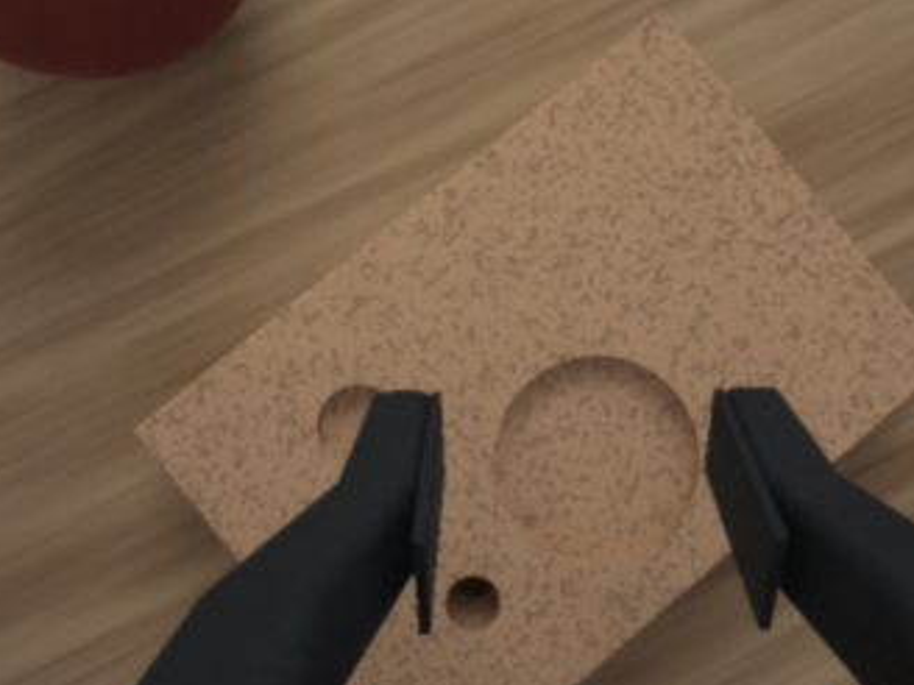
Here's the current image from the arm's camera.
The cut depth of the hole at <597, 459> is 4 mm.
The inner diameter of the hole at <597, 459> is 38 mm.
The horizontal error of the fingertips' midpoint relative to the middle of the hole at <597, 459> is 13 mm.
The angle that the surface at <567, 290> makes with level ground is 0 degrees.
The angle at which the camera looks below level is 88 degrees.
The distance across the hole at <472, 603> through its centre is 10 mm.
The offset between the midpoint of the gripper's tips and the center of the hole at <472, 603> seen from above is 38 mm.
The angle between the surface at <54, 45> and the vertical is 15 degrees.
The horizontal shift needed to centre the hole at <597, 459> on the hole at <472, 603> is 34 mm.
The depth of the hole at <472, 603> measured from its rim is 19 mm.
